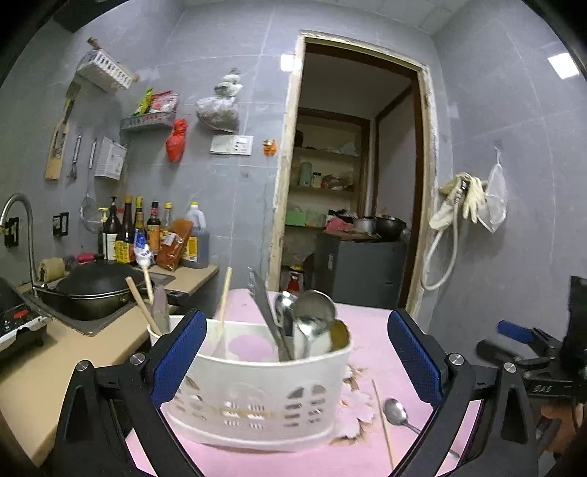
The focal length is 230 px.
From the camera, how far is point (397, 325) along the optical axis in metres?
0.10

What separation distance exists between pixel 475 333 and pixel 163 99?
5.460 feet

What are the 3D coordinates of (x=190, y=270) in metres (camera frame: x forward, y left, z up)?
(0.762, 0.382, -0.086)

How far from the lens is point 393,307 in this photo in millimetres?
1384

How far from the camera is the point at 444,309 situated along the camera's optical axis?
899 millimetres

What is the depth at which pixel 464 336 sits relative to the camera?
2.351 ft

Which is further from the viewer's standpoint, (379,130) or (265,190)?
(379,130)

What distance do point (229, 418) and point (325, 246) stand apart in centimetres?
142.0

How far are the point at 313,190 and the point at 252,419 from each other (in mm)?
2182

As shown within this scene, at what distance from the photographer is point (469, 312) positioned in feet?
2.36

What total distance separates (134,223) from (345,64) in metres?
1.70

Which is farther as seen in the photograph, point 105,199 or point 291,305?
point 105,199

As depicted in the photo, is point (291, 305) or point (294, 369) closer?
point (294, 369)

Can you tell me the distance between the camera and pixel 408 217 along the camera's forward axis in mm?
1372

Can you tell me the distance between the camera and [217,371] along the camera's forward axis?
14.4cm

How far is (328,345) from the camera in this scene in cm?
20.7

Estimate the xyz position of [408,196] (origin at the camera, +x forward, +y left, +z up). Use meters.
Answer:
(1.388, -0.783, 0.350)

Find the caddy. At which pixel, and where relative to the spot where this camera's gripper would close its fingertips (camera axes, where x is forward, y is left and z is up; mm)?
(256, 396), offset (18, 30, -83)
